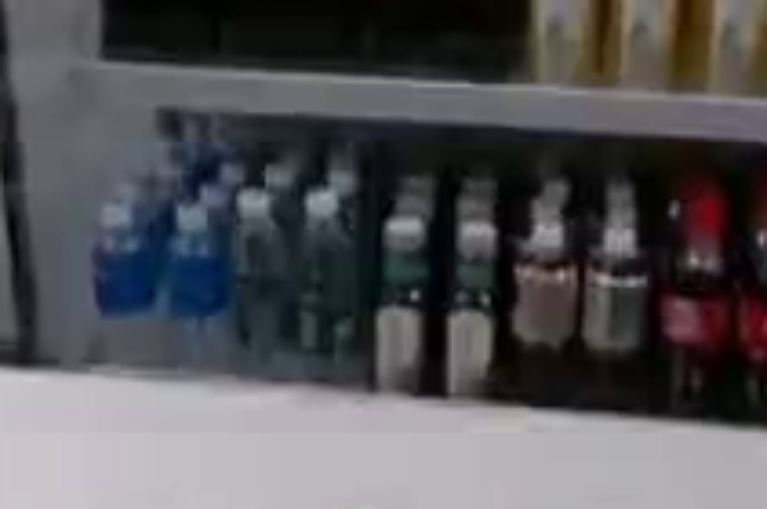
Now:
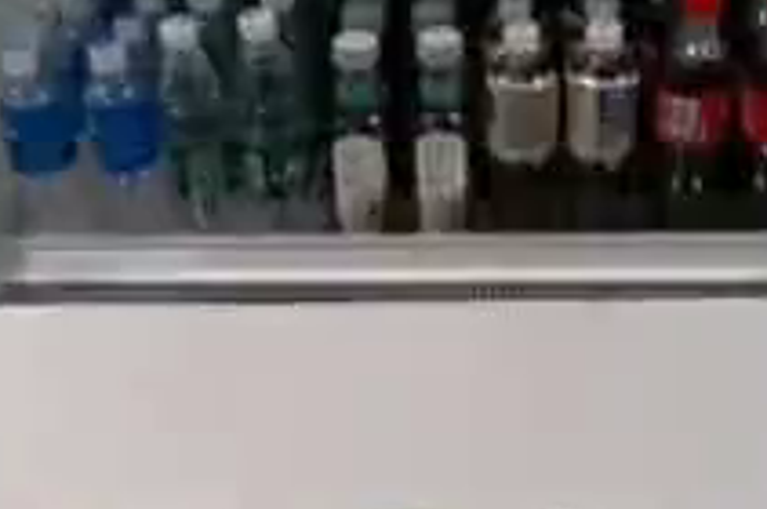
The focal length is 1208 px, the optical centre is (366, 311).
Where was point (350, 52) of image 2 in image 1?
[400, 234]
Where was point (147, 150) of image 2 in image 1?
[215, 300]
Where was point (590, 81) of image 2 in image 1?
[605, 279]
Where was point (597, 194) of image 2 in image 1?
[607, 381]
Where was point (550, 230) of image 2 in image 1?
[561, 407]
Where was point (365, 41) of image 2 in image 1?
[413, 226]
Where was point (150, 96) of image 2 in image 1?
[223, 254]
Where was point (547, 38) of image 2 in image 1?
[571, 238]
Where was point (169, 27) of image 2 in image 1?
[246, 197]
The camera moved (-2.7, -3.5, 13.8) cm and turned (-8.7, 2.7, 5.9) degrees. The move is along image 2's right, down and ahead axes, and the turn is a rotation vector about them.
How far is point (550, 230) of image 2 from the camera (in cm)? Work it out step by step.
Same point in image 1: (561, 407)
Lens distortion: small
Without the rotation = (561, 407) rotated by (8.7, -2.7, -5.9) degrees = (502, 206)
Parallax in x = 502 - 550 = -48 px
Pixels from centre = 502 - 366 = 136 px
Depth = (focal length · move right - pixels from centre · move ahead) / parallax = (1208 · (-2.7) - 136 · 13.8) / (-48) = (-3261.6 - 1876.8) / (-48) = -5138.4 / (-48) = 107.0 cm
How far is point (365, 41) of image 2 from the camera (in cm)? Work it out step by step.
Same point in image 1: (413, 226)
Lens distortion: small
Without the rotation = (413, 226) rotated by (8.7, -2.7, -5.9) degrees = (338, 37)
Parallax in x = 338 - 365 = -27 px
Pixels from centre = 338 - 366 = -28 px
Depth = (focal length · move right - pixels from centre · move ahead) / parallax = (1208 · (-2.7) - (-28) · 13.8) / (-27) = (-3261.6 - (-386.4)) / (-27) = -2875.2 / (-27) = 106.5 cm
